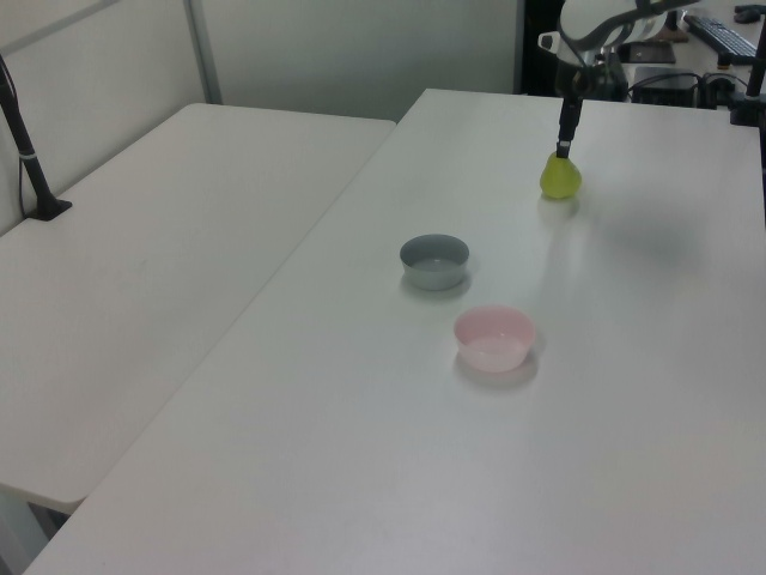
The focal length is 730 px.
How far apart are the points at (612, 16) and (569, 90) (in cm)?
22.5
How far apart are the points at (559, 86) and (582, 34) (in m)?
0.193
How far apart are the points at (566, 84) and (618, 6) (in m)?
0.236
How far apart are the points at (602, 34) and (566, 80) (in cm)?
19.0
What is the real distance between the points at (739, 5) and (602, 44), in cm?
19.8
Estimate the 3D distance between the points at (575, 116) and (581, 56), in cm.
9.9
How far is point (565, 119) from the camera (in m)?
1.278
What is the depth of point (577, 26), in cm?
110.3
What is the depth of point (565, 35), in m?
1.133
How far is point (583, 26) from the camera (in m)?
1.097
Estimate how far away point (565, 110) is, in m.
1.272
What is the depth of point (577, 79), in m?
1.268
